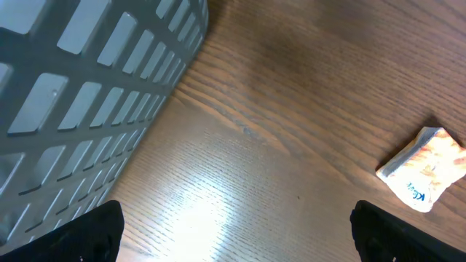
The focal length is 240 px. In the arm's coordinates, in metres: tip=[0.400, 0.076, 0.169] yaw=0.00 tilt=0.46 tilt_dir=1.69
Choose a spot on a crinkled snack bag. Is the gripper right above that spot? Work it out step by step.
Crinkled snack bag: pixel (426, 167)
Where the gripper would land: (243, 160)
Error right in the picture ≈ 0.181 m
Error up in the picture ≈ -0.001 m
Picture right, in the arm's axes = (cos(yaw), sin(yaw)) = (cos(0.00), sin(0.00)) = (1.000, 0.000)
Picture up, in the arm's axes = (-sin(yaw), cos(yaw)) = (0.000, 1.000)
Move = error right * picture right + error up * picture up = 0.181 * (1.000, 0.000) + (-0.001) * (0.000, 1.000) = (0.181, -0.001) m
New position = tip + move = (0.400, 0.076) + (0.181, -0.001) = (0.581, 0.075) m
Distance to move = sqrt(0.181^2 + (-0.001)^2) = 0.181 m
Lined up (within 0.02 m)? 0.181 >= 0.02, so no
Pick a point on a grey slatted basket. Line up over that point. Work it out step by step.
Grey slatted basket: pixel (97, 54)
Where the gripper would land: (243, 160)
Error right in the picture ≈ -0.069 m
Error up in the picture ≈ 0.071 m
Picture right, in the arm's axes = (cos(yaw), sin(yaw)) = (cos(0.00), sin(0.00)) = (1.000, 0.000)
Picture up, in the arm's axes = (-sin(yaw), cos(yaw)) = (0.000, 1.000)
Move = error right * picture right + error up * picture up = -0.069 * (1.000, 0.000) + 0.071 * (0.000, 1.000) = (-0.069, 0.071) m
New position = tip + move = (0.400, 0.076) + (-0.069, 0.071) = (0.331, 0.147) m
Distance to move = sqrt((-0.069)^2 + 0.071^2) = 0.099 m
Lined up before the move (within 0.02 m)? 0.099 >= 0.02, so no
